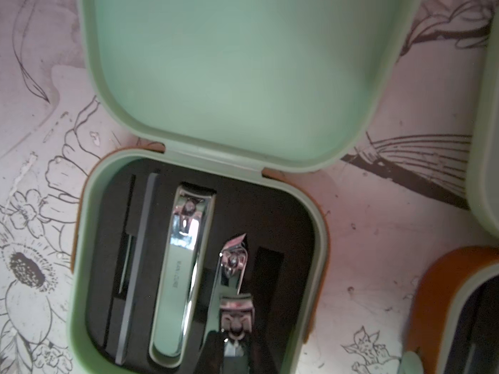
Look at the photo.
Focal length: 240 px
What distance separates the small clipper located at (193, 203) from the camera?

4.1 in

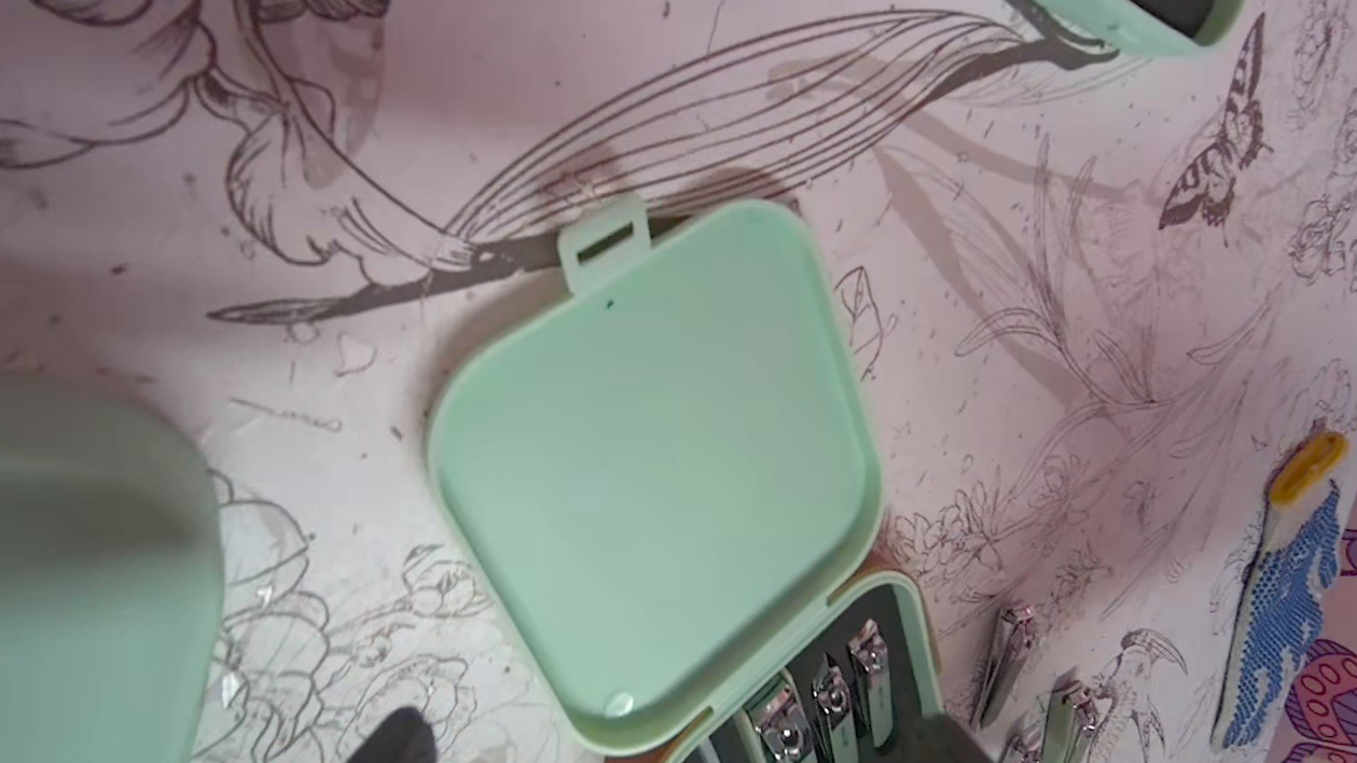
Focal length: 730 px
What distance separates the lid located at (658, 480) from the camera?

7.2 in

